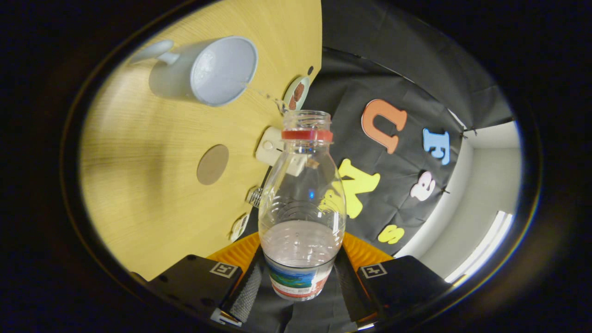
Out of the surface at column 393, row 228 and the thin stream at column 264, row 95, closest to the camera is the thin stream at column 264, row 95.
The distance from the camera to the surface at column 305, row 181 is 0.09 metres.
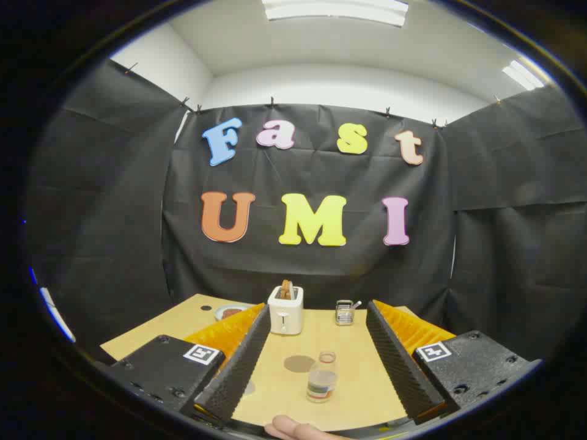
Out of the round grey-brown coaster at column 299, row 363 and the wooden table at column 347, row 342, closest to the camera is the round grey-brown coaster.
The distance from the camera to the white toaster at column 285, row 310 is 0.61 metres.
